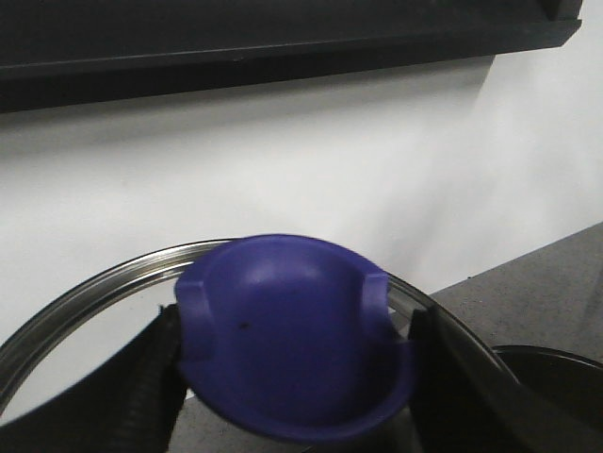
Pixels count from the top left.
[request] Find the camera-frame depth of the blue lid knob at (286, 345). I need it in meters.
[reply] about 0.117 meters
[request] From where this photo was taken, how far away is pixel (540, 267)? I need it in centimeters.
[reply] about 63.1 centimeters
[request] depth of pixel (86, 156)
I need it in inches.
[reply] about 11.8 inches
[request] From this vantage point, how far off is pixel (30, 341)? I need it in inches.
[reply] about 6.1 inches
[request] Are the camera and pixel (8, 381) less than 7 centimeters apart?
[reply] no
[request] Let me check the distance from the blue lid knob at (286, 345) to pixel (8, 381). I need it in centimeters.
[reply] about 9.2 centimeters
